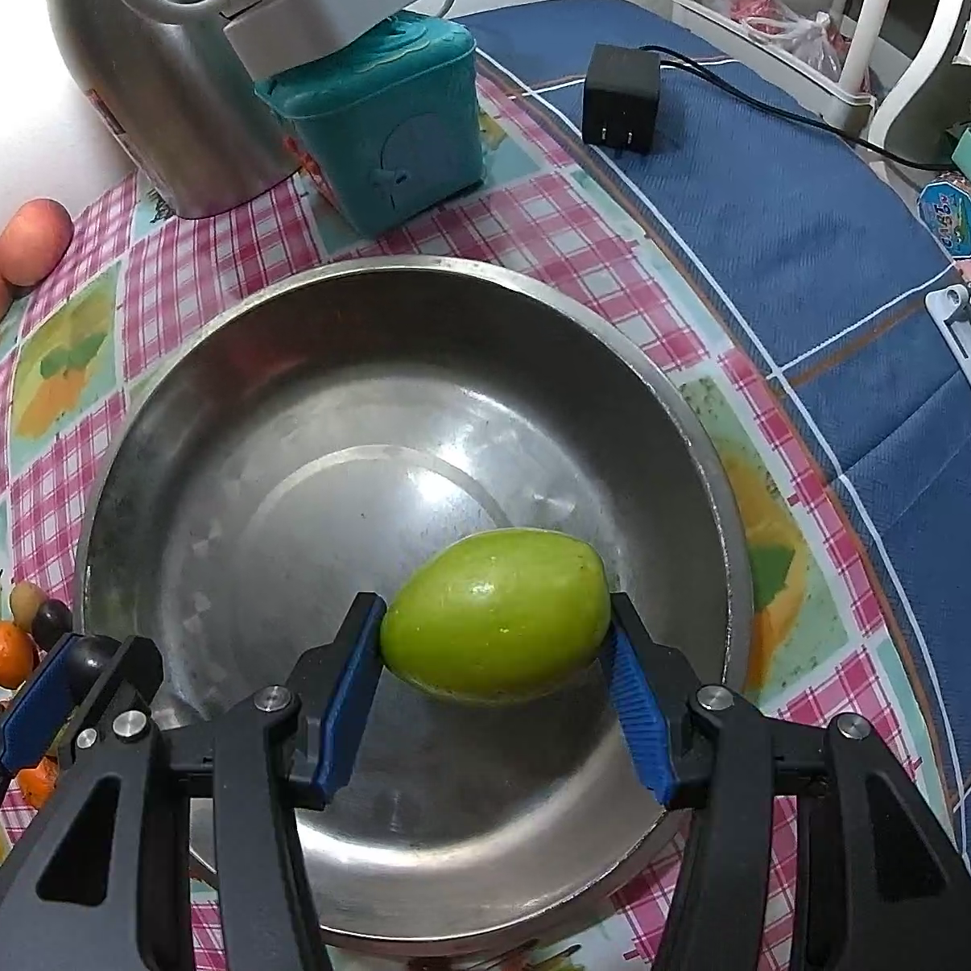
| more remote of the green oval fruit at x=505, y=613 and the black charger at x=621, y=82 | The black charger |
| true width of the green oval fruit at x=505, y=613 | 1.9 inches |
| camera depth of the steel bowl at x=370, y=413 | 7.2 inches |
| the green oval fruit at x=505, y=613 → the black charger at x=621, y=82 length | 9.7 inches |
